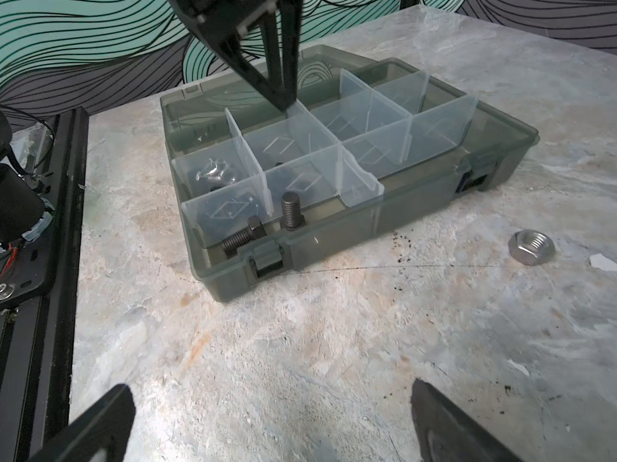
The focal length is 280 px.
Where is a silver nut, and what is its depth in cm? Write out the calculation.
Position in the image: (533, 249)
Endpoints: (531, 230), (531, 265)
Span in the image = 265 - 230 = 35 px
Actual span: about 2.6 cm
Distance = focal length * actual span / span in the image = 280 * 2.6 / 35 = 20.8 cm
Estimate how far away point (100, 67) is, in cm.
50.2
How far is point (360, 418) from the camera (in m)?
0.171
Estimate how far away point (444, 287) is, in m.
0.214
